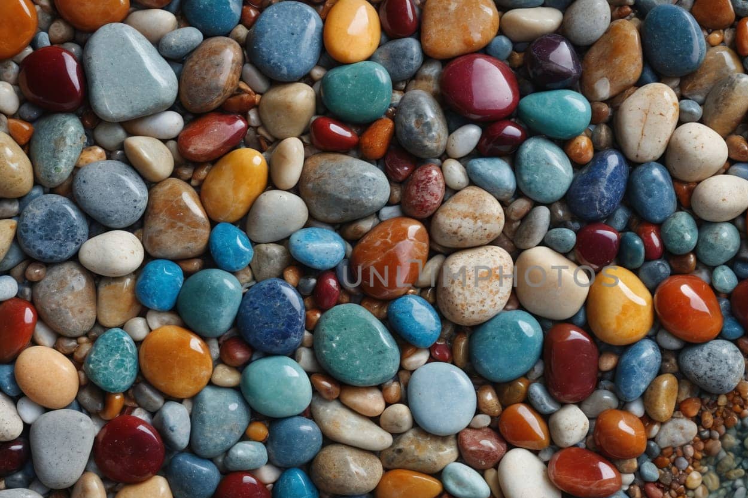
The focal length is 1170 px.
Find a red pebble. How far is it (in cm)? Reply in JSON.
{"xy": [569, 363], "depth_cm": 47.9}
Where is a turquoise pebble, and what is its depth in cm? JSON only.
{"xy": [355, 347], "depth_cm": 47.3}
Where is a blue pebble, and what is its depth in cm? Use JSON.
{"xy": [272, 317], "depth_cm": 46.9}
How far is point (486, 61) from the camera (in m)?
0.477
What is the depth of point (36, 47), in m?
0.468
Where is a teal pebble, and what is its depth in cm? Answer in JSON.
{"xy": [276, 387], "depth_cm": 47.1}
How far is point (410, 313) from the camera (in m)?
0.476
